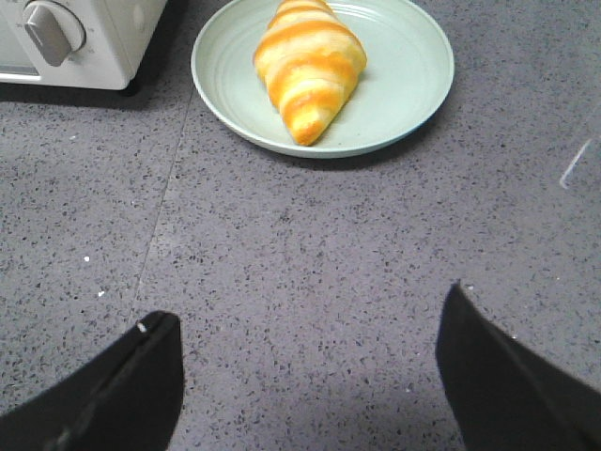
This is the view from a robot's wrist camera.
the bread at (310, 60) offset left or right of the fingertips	0.004 metres right
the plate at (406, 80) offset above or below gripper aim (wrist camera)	0.042 metres up
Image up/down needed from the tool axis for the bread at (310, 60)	up
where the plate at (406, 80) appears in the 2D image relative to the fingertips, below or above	above
